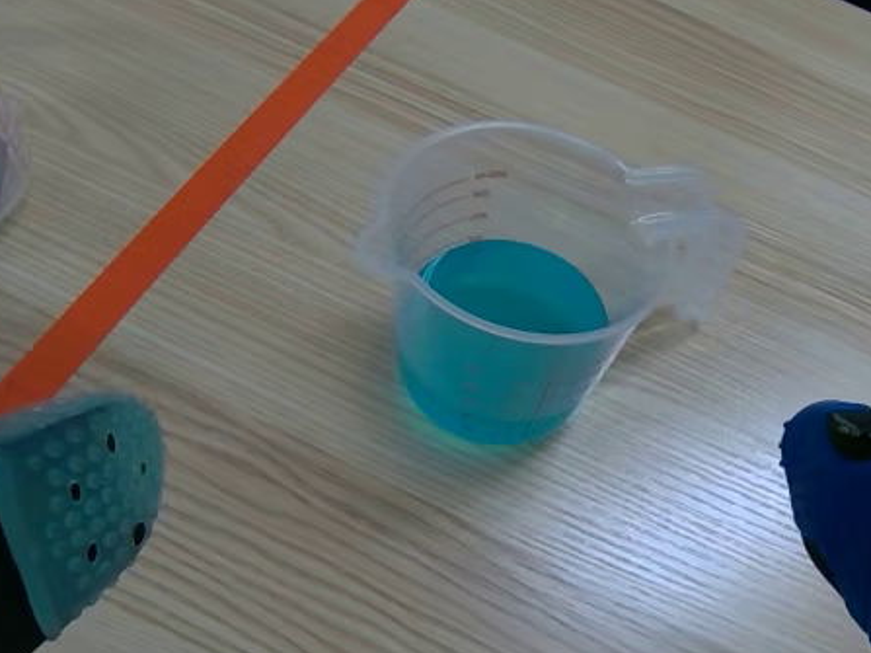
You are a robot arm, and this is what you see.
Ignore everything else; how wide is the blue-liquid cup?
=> about 10.6 cm
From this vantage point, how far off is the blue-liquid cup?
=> about 29.0 cm
